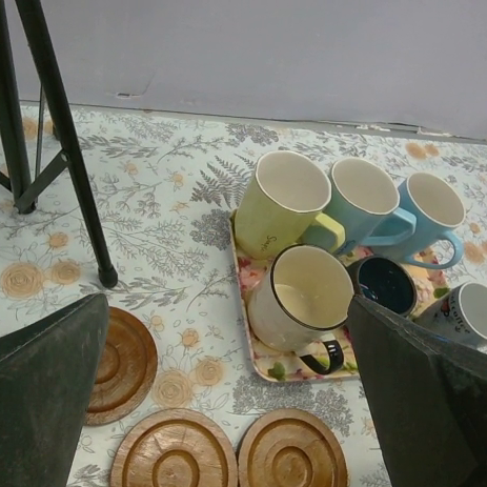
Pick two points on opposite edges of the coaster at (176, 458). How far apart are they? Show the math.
Real size: about 10.2 cm
Opposite edges: (116, 457), (234, 457)
Size in the image = 234 - 116 = 118 px
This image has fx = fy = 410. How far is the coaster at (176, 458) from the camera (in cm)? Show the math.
Distance = focal length * real size / size in the image = 410 * 10.2 / 118 = 35.4 cm
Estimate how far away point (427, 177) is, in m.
0.50
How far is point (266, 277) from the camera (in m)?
0.39
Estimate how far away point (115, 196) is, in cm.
48.3
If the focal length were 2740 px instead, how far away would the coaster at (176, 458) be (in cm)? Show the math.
Distance = focal length * real size / size in the image = 2740 * 10.2 / 118 = 236.8 cm
